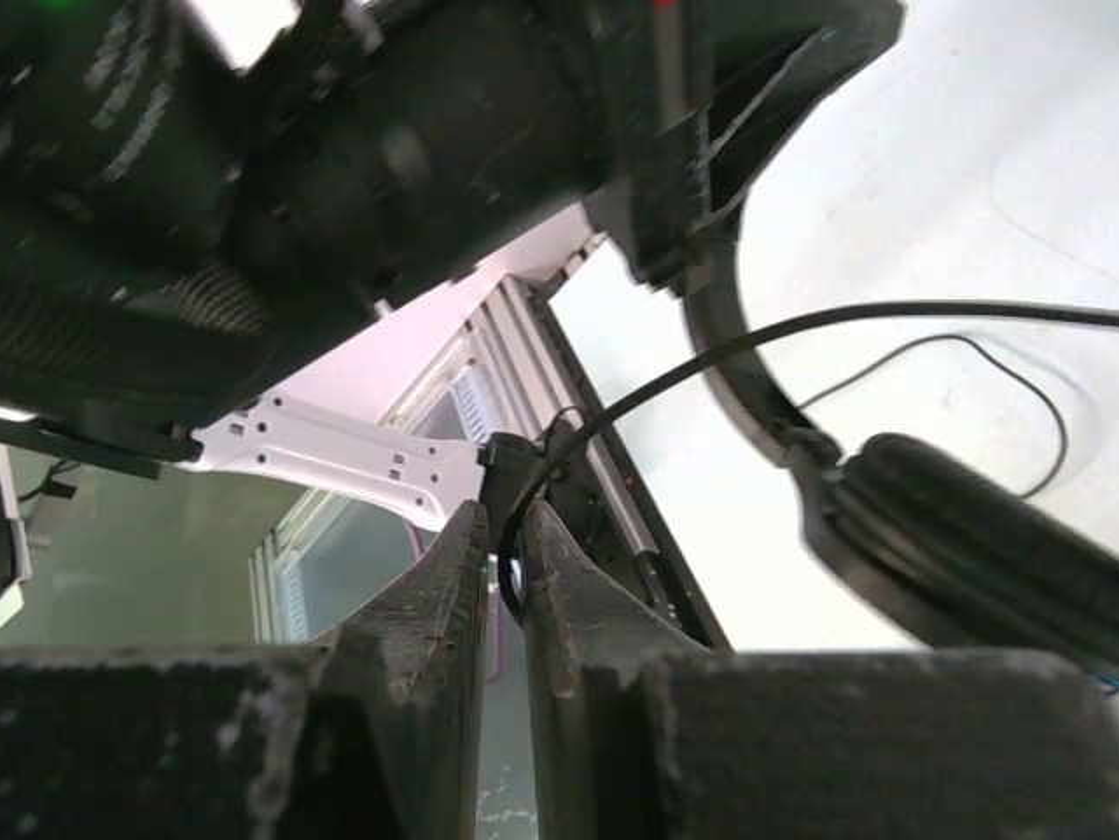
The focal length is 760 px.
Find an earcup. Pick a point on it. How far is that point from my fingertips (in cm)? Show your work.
Where the fingertips would meet: at (502, 511), depth ~ 14.9 cm
Earcup: at (1032, 585), depth ~ 15.5 cm
Ahead = object depth - fingertip depth = 15.5 - 14.9 = 0.6 cm
Right of the fingertips ~ 11.0 cm
Down from the fingertips ~ 1.6 cm
Distance = sqrt(ahead**2 + right**2 + down**2) = sqrt(0.6**2 + 11.0**2 + 1.6**2) = 11.1 cm
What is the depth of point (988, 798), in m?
0.030
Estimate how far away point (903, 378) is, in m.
0.479
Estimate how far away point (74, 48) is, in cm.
10.1
